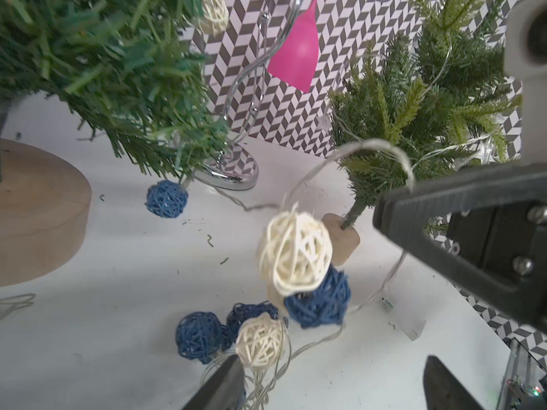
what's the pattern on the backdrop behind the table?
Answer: a black, white and grey geometric zigzag pattern
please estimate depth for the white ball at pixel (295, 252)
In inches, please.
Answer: 3.9
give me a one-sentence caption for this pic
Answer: a gripper hovers over a white table with small artificial trees and a string of woven balls.
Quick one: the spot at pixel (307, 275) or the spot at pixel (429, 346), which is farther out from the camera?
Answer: spot at pixel (429, 346)
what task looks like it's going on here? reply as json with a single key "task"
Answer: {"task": "handling a string of woven ball decorations near small artificial trees, maybe to decorate them"}
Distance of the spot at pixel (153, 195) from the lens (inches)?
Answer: 10.3
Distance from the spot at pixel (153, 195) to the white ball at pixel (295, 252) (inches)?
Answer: 8.0
